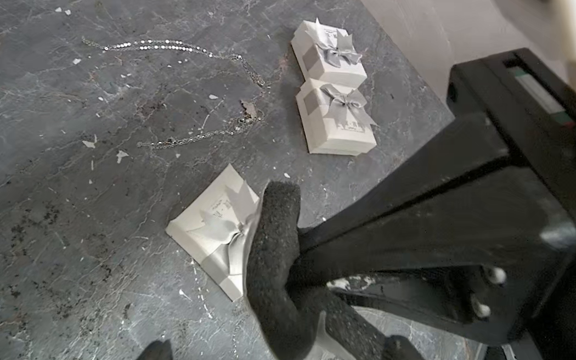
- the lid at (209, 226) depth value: 11.1 in.
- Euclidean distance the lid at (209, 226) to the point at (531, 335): 8.4 in.
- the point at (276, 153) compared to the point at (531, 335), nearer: The point at (531, 335).
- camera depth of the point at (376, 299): 5.2 in.
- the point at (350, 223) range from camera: 4.6 in.
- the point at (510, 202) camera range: 3.6 in.
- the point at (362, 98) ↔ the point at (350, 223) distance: 13.2 in.
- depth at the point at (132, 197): 11.2 in.
